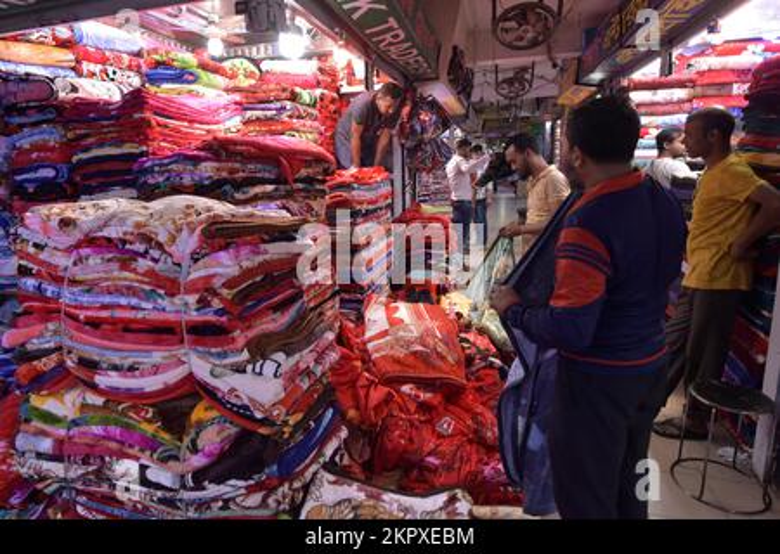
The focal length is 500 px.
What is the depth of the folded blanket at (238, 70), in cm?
389.3
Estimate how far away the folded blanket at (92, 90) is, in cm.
257.0
